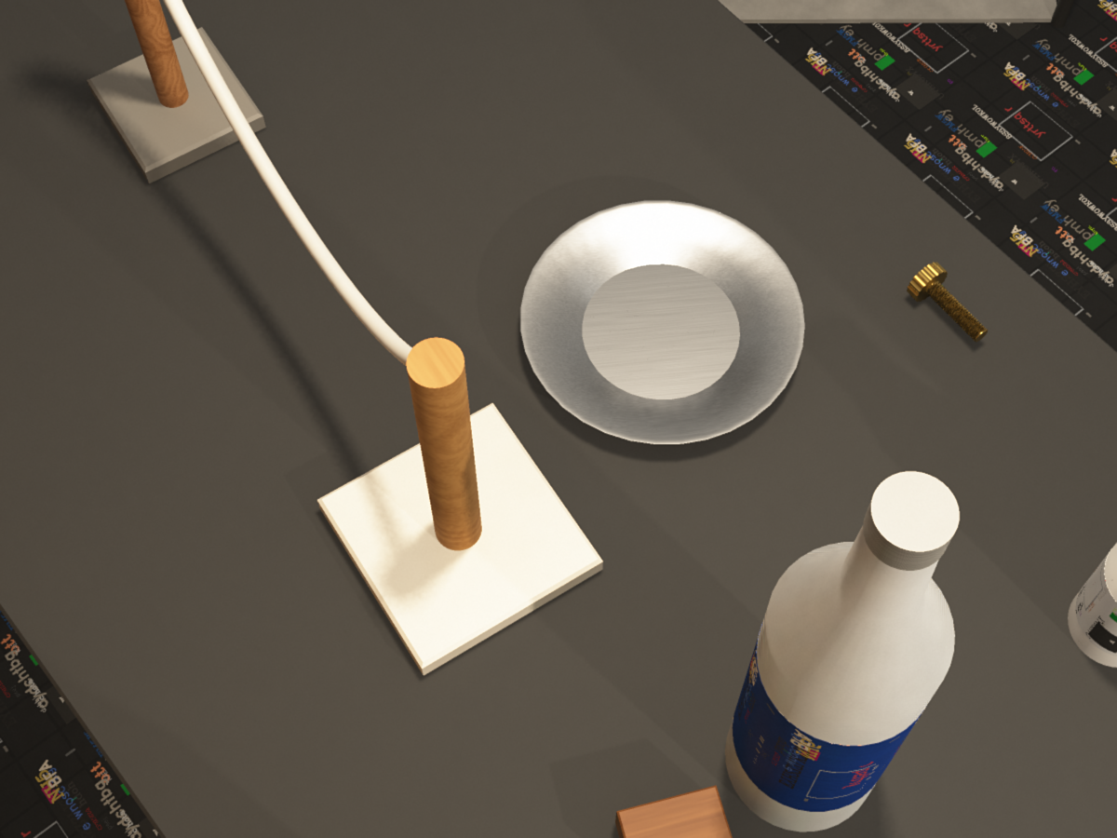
For the plate at pixel 662,322, is its width over 0.1m?
Options: Yes | No
Yes
Tell which is farther away: the plate at pixel 662,322 or the bottle at pixel 845,661.
Options: the plate | the bottle
the plate
